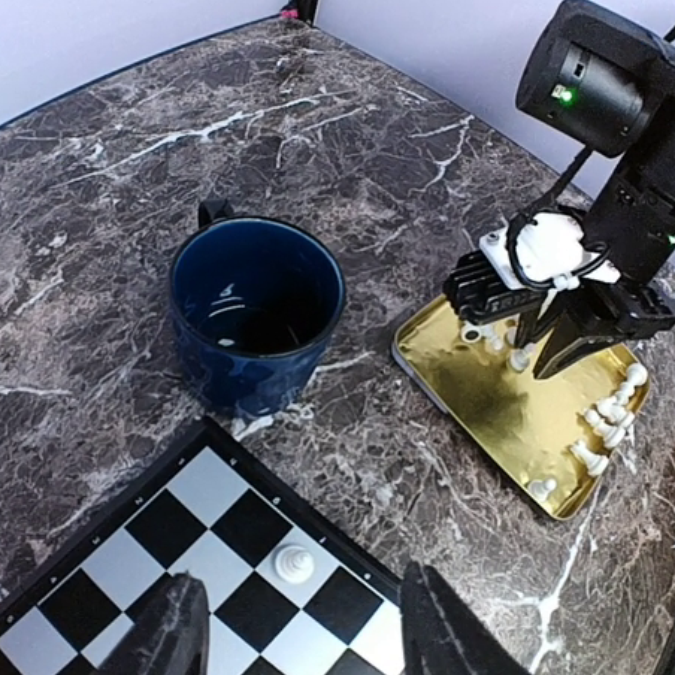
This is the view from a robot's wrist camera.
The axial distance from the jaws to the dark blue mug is 23cm.
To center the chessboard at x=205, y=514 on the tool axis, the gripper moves 5cm to the left and 11cm down.
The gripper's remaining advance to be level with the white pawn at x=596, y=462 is 17cm.
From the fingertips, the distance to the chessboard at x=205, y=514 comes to 17cm.
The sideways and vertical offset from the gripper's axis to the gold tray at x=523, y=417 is 16cm to the right and 11cm down.
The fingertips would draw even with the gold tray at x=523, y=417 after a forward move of 21cm.
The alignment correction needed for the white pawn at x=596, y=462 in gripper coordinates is 20cm to the right and 12cm down.
